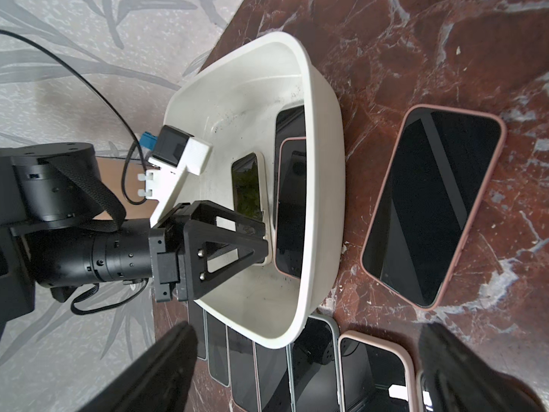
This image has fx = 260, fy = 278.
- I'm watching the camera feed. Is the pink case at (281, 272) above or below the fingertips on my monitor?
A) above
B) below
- A
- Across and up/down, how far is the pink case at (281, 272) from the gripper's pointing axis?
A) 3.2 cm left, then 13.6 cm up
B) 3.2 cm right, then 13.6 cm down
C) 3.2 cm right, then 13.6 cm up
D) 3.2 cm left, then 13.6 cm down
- D
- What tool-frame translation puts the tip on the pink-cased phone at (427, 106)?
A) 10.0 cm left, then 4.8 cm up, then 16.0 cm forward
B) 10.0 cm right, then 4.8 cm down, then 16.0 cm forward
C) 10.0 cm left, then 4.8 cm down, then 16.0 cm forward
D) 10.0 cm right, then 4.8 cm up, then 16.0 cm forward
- D
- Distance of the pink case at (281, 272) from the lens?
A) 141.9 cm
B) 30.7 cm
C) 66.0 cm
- B
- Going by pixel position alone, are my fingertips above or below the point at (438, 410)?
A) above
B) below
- A
